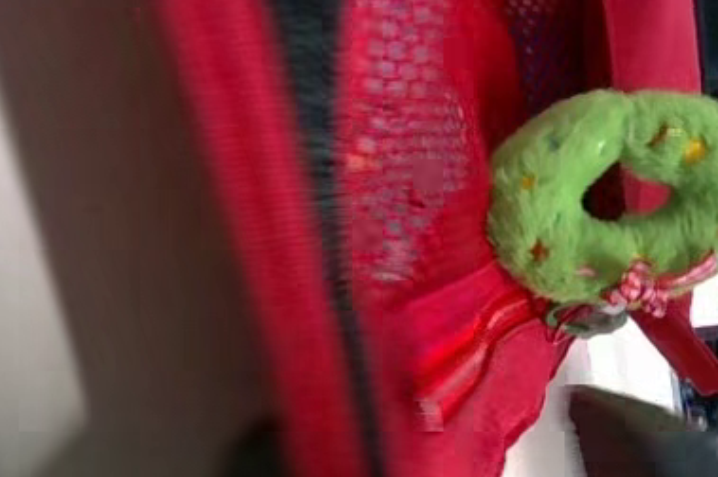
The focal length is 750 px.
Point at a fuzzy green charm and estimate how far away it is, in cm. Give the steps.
Location: (692, 142)
Endpoints: (638, 93), (638, 307)
Size in the image = 307 − 93 = 214 px
Real size ≈ 4.7 cm
Depth = focal length × real size ÷ size in the image = 750 × 4.7 ÷ 214 = 16.5 cm
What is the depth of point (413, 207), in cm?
13.7
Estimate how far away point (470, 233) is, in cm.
15.6
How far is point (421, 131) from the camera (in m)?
0.139
